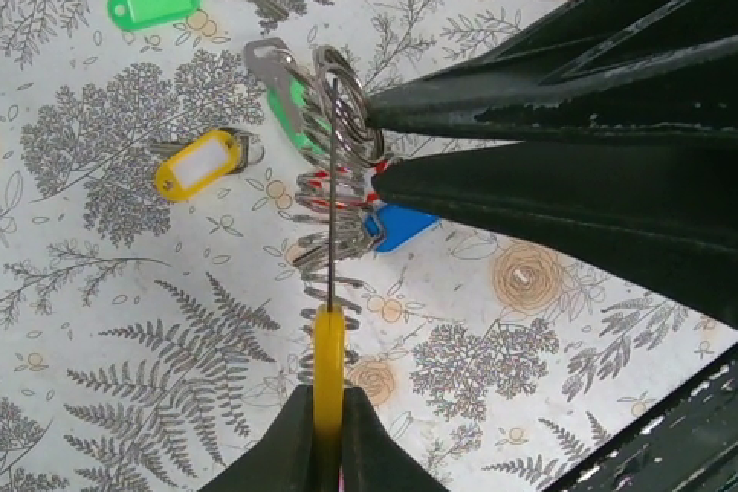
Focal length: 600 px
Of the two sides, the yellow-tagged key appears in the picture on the left.
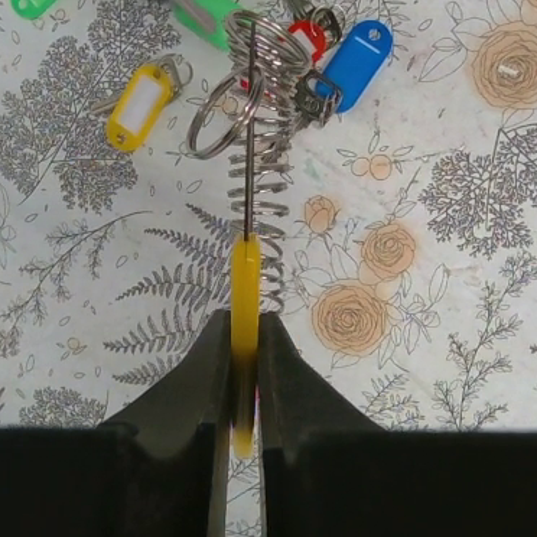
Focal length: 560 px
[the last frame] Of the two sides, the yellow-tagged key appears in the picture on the left.
